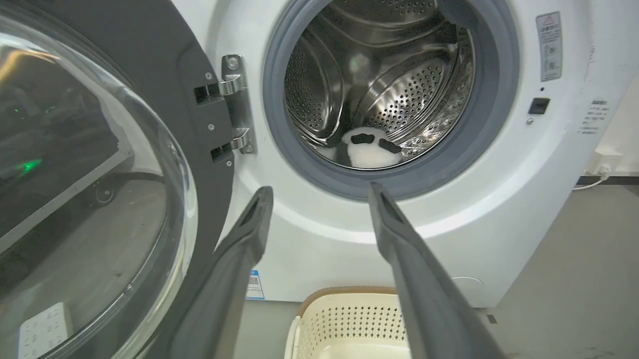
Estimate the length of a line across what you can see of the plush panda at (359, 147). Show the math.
Actual size ≈ 14.3 cm
Edge pixels: (335, 147), (401, 147)
Apparent size = 401 − 335 = 66 px
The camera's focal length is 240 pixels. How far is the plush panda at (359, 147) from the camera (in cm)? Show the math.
Distance = focal length × actual size ÷ apparent size = 240 × 14.3 ÷ 66 = 52.0 cm
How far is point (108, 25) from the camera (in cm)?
18.6
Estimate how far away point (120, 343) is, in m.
0.205
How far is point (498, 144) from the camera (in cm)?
35.2
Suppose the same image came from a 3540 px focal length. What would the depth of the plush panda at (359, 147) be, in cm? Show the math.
Distance = focal length × actual size ÷ apparent size = 3540 × 14.3 ÷ 66 = 767.0 cm
